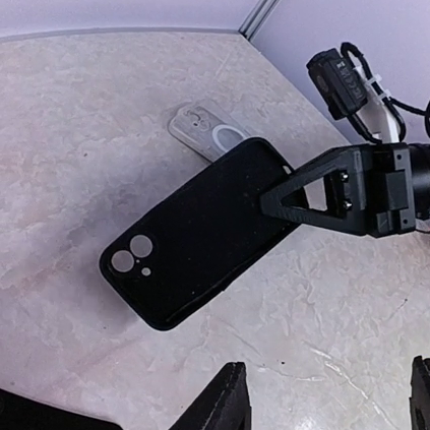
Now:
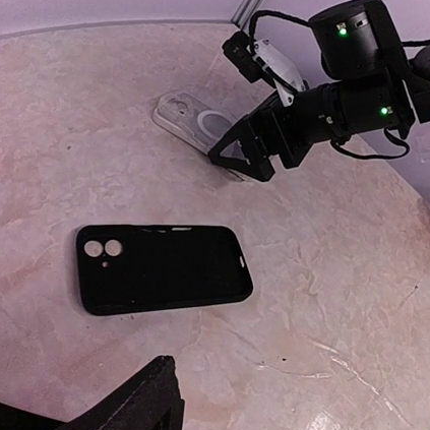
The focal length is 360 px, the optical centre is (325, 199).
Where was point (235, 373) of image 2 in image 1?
hidden
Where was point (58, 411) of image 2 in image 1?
[76, 405]
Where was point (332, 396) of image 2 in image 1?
[326, 399]
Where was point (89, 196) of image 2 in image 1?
[106, 203]
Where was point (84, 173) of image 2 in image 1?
[101, 180]
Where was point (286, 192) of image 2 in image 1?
hidden
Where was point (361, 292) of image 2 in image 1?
[354, 303]
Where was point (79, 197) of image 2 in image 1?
[96, 204]
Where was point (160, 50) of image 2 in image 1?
[171, 59]
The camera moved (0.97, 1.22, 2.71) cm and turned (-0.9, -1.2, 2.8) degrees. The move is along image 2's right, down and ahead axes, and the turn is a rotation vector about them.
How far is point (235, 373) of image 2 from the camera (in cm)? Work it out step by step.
Match in image 1: hidden, so can't triangulate
Depth ≈ 25.7 cm
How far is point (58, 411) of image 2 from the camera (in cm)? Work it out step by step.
Match in image 1: (76, 405)
Lens distortion: too large to triangulate
Depth ≈ 15.7 cm
